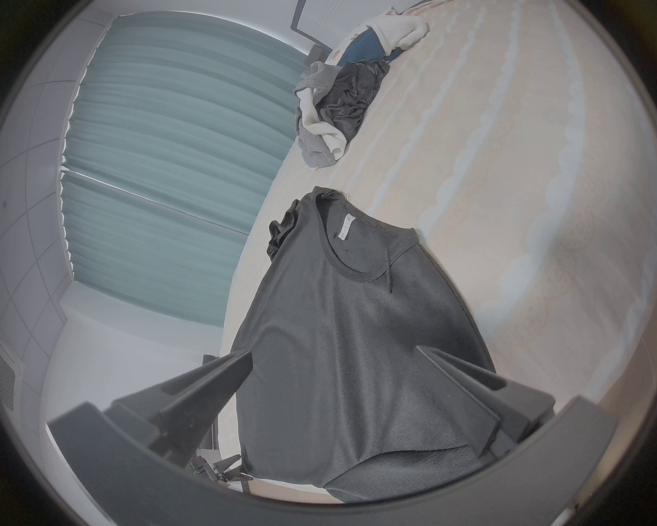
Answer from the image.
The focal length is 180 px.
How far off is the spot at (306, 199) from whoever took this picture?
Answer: 31.3 cm
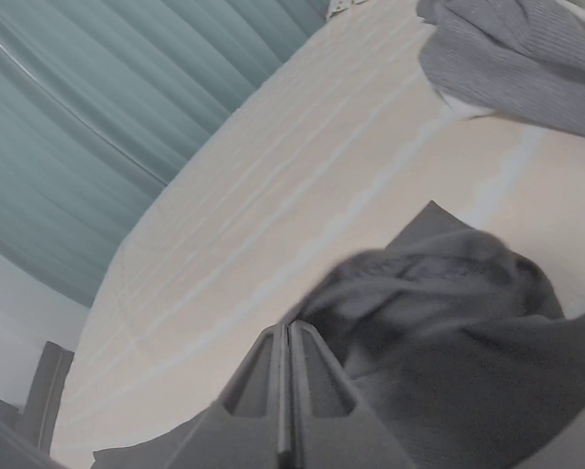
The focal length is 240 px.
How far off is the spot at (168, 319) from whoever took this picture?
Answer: 29.4 cm
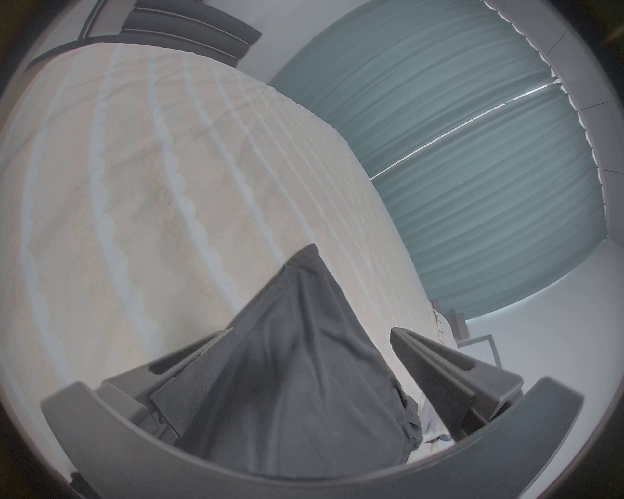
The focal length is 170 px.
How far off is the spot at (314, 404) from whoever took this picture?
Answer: 14.6 cm
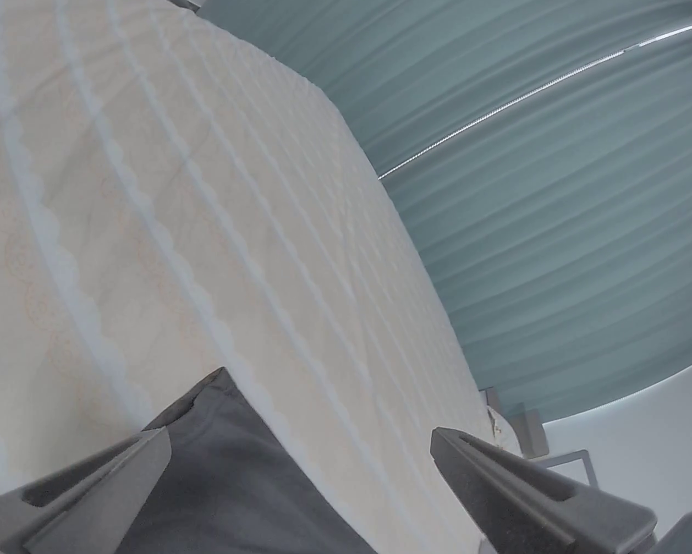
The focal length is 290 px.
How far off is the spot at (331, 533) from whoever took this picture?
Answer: 18.0 cm
